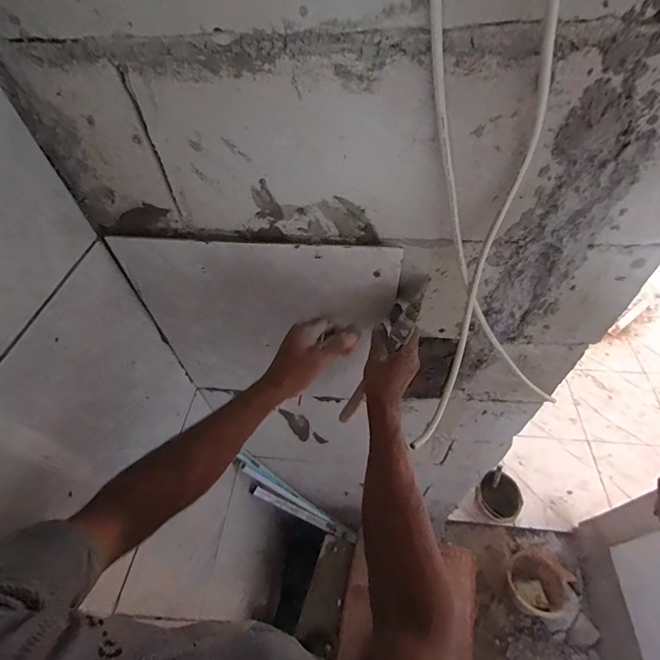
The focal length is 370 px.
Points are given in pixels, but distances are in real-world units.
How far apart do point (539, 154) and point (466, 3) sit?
0.503 ft

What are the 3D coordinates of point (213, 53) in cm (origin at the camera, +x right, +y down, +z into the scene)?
(-10.7, -25.5, 34.0)

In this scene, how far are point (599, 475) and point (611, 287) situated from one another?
2.160 metres

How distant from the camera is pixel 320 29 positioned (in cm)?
31.7

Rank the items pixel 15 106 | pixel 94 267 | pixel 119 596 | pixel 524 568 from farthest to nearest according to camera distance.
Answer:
pixel 524 568, pixel 119 596, pixel 94 267, pixel 15 106

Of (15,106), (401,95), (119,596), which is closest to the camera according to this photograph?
(401,95)

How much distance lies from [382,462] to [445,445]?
61.6 centimetres

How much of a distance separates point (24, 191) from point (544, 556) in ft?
7.973

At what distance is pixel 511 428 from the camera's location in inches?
34.16

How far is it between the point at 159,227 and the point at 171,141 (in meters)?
0.138

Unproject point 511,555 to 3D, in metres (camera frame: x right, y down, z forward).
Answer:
(0.907, 1.125, 1.838)

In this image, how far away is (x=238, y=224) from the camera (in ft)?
1.600

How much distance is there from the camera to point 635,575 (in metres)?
1.438

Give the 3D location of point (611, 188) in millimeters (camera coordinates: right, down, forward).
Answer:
(296, -149, 387)

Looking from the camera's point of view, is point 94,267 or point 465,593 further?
point 465,593

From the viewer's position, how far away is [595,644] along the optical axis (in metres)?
1.646

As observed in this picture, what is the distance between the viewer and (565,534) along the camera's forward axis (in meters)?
1.941

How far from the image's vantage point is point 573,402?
94.64 inches

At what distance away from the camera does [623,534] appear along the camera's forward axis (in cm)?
154.2

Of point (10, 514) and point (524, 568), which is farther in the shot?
point (524, 568)

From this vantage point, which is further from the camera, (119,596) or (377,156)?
(119,596)

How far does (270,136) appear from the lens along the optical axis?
39.5 cm

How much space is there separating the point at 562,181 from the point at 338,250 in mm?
256
